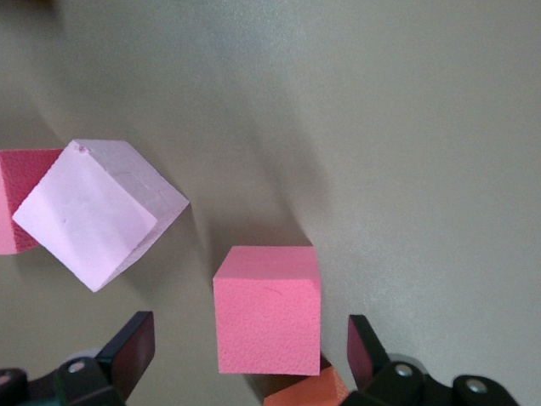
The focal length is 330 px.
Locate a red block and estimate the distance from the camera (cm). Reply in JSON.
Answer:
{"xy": [268, 310], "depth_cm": 18.1}

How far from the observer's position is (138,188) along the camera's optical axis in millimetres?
191

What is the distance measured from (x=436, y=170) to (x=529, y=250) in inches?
3.48

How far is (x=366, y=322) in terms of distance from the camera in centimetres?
14.0

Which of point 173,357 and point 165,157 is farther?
point 173,357

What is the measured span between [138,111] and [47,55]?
72 mm

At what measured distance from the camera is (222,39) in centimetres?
21.8

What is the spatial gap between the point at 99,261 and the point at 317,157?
0.493ft

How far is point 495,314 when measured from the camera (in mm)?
237

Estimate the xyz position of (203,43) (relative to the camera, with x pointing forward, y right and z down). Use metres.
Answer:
(0.220, -0.044, -0.106)

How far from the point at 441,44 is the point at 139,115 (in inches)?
8.14

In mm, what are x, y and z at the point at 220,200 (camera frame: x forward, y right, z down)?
(236, -35, -2)

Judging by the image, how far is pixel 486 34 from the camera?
208mm

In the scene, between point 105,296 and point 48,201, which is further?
point 105,296

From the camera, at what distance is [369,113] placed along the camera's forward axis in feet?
0.723

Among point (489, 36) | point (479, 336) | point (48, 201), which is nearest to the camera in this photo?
point (48, 201)

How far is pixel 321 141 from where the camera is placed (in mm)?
225

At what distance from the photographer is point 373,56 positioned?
0.214 meters
